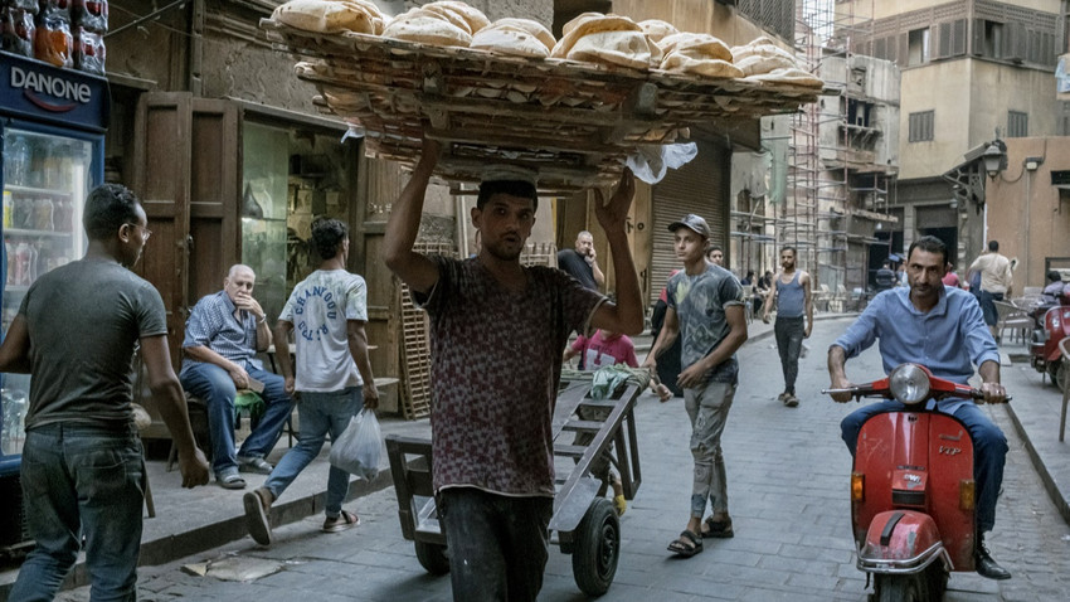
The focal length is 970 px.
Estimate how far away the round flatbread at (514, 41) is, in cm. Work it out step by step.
Edge pixels: (471, 39), (550, 50)
Physical span ≈ 22.4 cm
Span in the image = √((550 − 471)² + (50 − 39)²) = 80 px
Distance from the camera = focal length × physical span / span in the image = 970 × 22.4 / 80 = 271.6 cm
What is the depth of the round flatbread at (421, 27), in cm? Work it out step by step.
Edge pixels: (389, 22), (471, 36)
Physical span ≈ 23.1 cm
Span in the image = √((471 − 389)² + (36 − 22)²) = 83 px
Distance from the camera = focal length × physical span / span in the image = 970 × 23.1 / 83 = 270.0 cm
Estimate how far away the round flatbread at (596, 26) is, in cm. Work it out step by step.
Edge pixels: (552, 54), (637, 24)
Physical span ≈ 27.2 cm
Span in the image = √((637 − 552)² + (54 − 24)²) = 90 px
Distance from the camera = focal length × physical span / span in the image = 970 × 27.2 / 90 = 293.2 cm
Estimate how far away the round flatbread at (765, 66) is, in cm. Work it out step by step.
Edge pixels: (738, 67), (793, 60)
Physical span ≈ 17.4 cm
Span in the image = √((793 − 738)² + (67 − 60)²) = 55 px
Distance from the camera = focal length × physical span / span in the image = 970 × 17.4 / 55 = 306.9 cm
